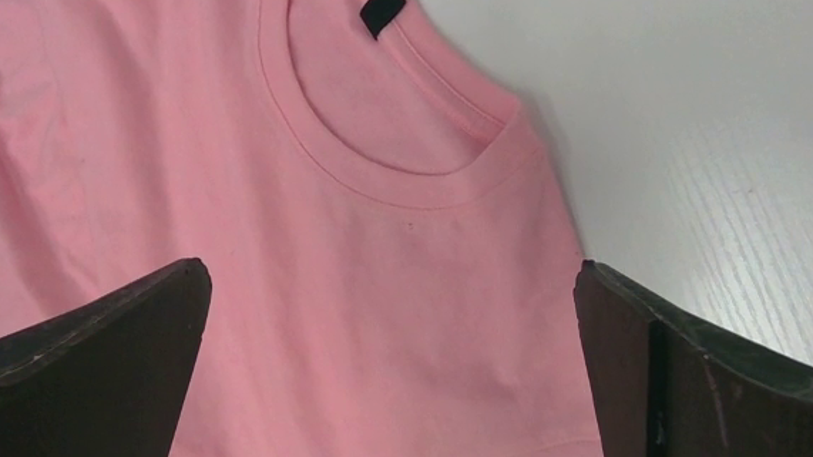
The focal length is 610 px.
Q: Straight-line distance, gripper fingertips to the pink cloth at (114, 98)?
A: 254 millimetres away.
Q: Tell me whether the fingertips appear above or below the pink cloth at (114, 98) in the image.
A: In the image, the fingertips are below the pink cloth at (114, 98).
